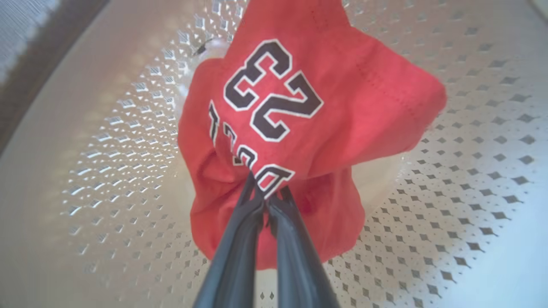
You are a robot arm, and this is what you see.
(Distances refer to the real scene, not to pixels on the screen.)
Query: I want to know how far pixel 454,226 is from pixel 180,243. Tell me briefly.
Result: 9.5 inches
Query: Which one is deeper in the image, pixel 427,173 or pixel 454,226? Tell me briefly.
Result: pixel 427,173
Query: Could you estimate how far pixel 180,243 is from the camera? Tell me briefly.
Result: Around 8.4 inches.
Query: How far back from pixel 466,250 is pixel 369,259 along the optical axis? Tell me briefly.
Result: I'd say 2.2 inches.
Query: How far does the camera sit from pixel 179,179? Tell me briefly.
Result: Roughly 9.0 inches from the viewpoint.
